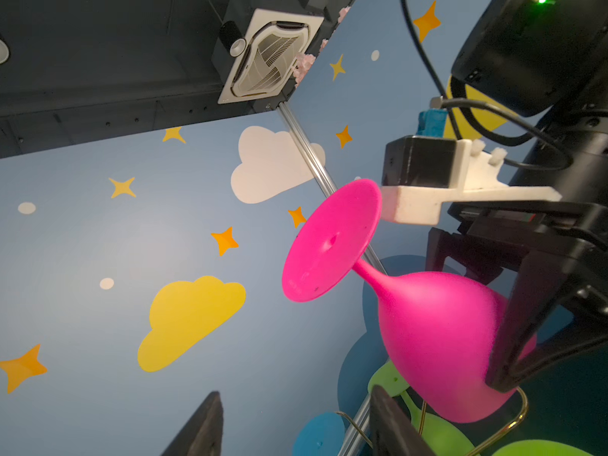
Question: Depth comparison between the spot at pixel [246, 268] and the spot at pixel [403, 281]: which is farther?
Answer: the spot at pixel [246, 268]

Question: How far does the camera sit from the spot at pixel [26, 363]? Round it.
Answer: 0.36 m

Question: what depth is the spot at pixel [76, 152] at
Round it.
Answer: 0.50 m

Question: Estimate the distance that separates the spot at pixel [76, 152] and the spot at pixel [246, 268]. Round it.
Answer: 0.40 m

Question: distance from camera to the spot at pixel [168, 160]? Round it.
Answer: 0.61 m

Question: Give me the depth of the spot at pixel [184, 198]. Round it.
Answer: 0.60 m

